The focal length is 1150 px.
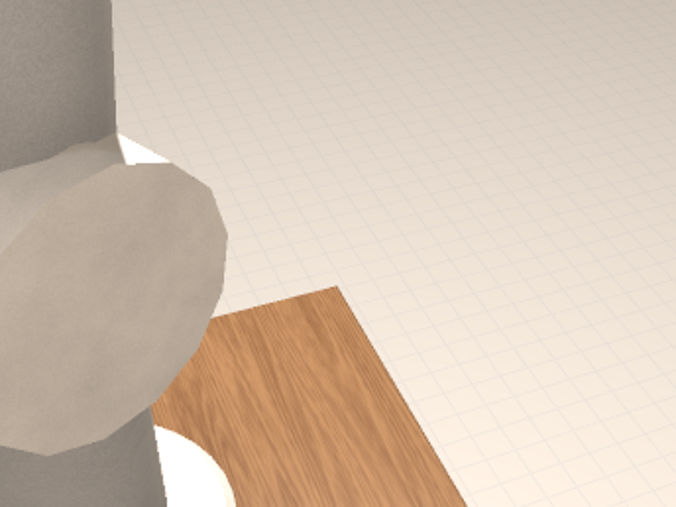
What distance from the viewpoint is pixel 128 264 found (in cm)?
35.4

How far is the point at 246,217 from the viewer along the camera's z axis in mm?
1705

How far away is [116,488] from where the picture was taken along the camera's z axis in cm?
42.3

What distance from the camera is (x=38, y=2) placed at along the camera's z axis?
0.31 metres

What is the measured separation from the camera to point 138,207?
347mm

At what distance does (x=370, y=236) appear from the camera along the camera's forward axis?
65.50 inches
